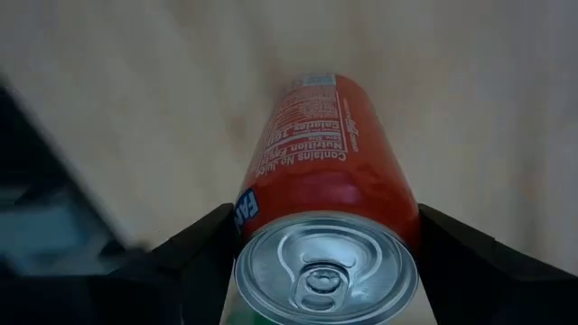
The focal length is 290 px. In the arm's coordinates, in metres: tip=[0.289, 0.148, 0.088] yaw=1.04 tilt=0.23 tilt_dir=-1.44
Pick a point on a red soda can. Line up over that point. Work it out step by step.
Red soda can: pixel (327, 202)
Going straight down, the gripper lands at: (321, 214)
Gap right in the picture ≈ 0.004 m
Gap up in the picture ≈ 0.025 m
Picture right, in the arm's axes = (cos(yaw), sin(yaw)) = (cos(1.04), sin(1.04)) = (0.506, 0.862)
Picture up, in the arm's axes = (-sin(yaw), cos(yaw)) = (-0.862, 0.506)
Move = gap right × picture right + gap up × picture up = 0.004 × (0.506, 0.862) + 0.025 × (-0.862, 0.506) = (-0.020, 0.016) m
Target = tip + move = (0.289, 0.148) + (-0.020, 0.016) = (0.269, 0.164) m
Length of the move = √((-0.020)² + 0.016²) = 0.026 m
Already lined up (within 0.02 m)? 0.026 ≥ 0.02, so no
